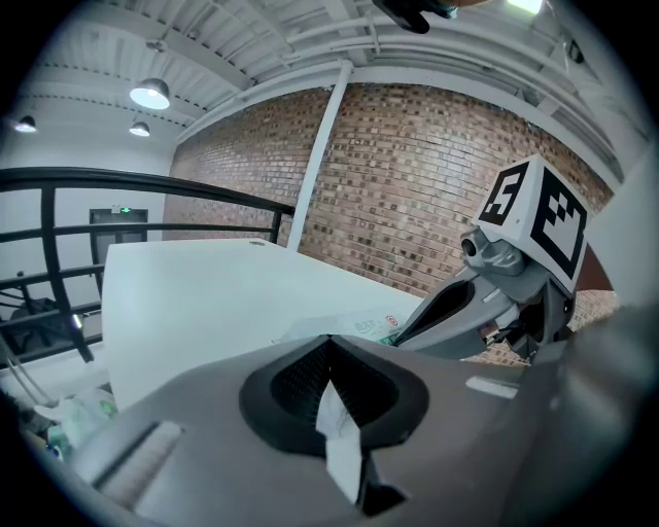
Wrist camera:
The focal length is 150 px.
Prompt: Can you tell how far the point at (261,290) is from the camera?
Response: 29.0 centimeters

Prompt: Tell me how far into the scene the point at (263,282) sits, measured from the camera.
Response: 32.3 centimeters

Prompt: What's the 3D distance the point at (215,326) to the point at (234,200)?
Response: 90.6 centimeters

Prompt: how far is it the point at (261,290) to the point at (263,282)
Response: 3.6 centimeters

Prompt: How far is the point at (316,145) from me, looking through this camera?
Response: 105.8 centimeters

Prompt: What distance is the point at (357,296) from the camera at?
Response: 38.2 centimeters

Prompt: Report the depth value at the point at (215,326).
Response: 16.9 centimeters

